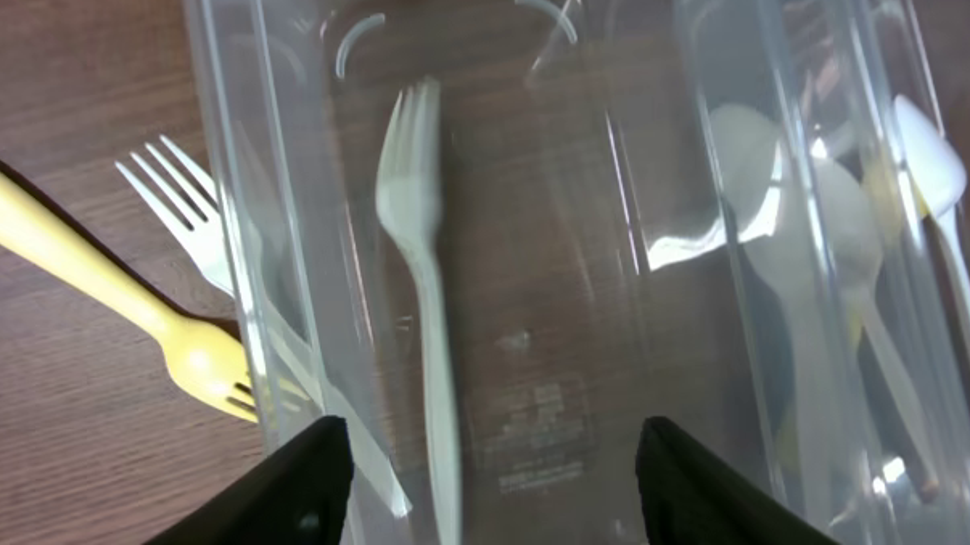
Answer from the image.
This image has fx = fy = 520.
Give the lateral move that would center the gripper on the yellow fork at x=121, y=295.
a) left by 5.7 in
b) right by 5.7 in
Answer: a)
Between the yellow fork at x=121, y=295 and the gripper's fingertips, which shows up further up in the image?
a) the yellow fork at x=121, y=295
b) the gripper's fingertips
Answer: a)
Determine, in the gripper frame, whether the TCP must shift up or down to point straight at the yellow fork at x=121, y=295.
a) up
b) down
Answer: b)
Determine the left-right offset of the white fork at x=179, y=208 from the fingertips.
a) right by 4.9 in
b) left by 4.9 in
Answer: b)
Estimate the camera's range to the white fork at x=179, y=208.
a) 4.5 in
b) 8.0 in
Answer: b)
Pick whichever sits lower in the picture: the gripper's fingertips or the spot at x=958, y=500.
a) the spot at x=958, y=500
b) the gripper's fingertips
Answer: a)
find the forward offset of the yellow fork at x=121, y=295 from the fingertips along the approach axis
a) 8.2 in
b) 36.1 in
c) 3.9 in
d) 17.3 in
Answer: c)
